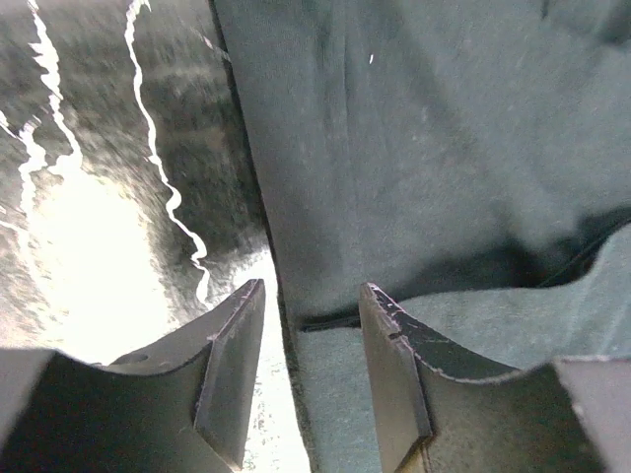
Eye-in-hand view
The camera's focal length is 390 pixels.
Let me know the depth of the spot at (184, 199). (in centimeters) About 15.4 centimeters.
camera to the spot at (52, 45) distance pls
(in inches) About 4.9 inches.
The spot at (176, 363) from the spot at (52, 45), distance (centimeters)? About 11.9 centimeters.
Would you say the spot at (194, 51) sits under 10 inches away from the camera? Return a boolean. True
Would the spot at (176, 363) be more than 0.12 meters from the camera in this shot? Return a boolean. False
